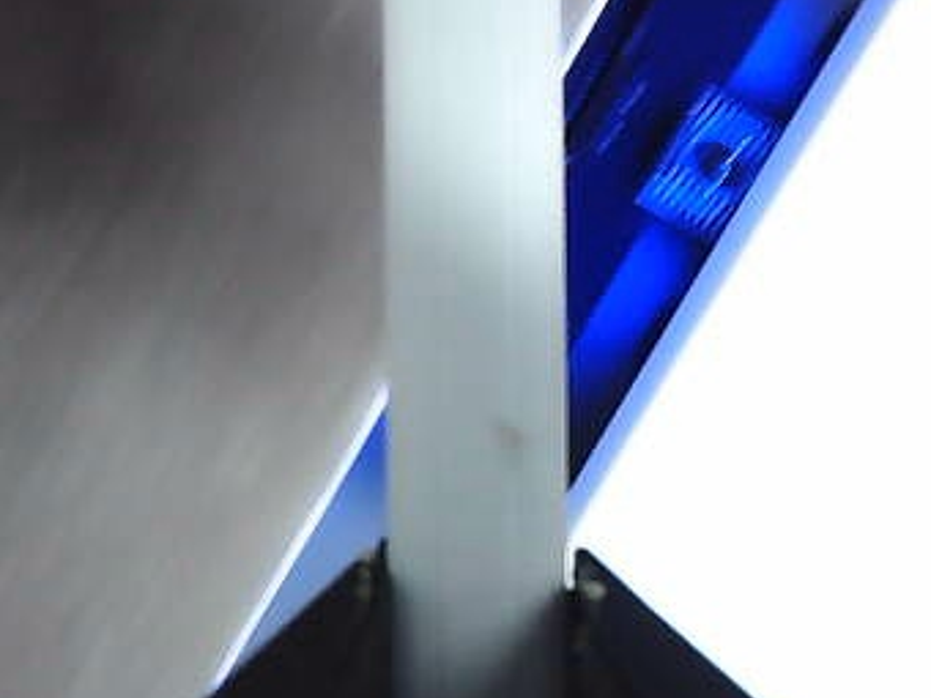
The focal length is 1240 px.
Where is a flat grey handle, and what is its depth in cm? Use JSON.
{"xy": [475, 231], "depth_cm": 11.5}
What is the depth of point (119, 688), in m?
0.262
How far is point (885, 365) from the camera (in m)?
0.259
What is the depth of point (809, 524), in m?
0.262
